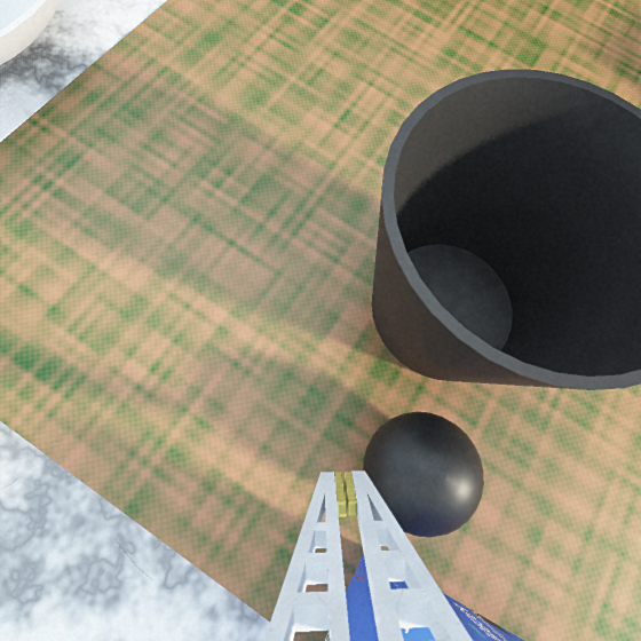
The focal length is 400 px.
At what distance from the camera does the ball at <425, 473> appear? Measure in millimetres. 118
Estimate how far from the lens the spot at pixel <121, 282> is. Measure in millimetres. 167
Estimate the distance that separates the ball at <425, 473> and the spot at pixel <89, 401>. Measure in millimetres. 124
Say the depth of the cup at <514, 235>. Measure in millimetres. 162
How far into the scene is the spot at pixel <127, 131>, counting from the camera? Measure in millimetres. 189
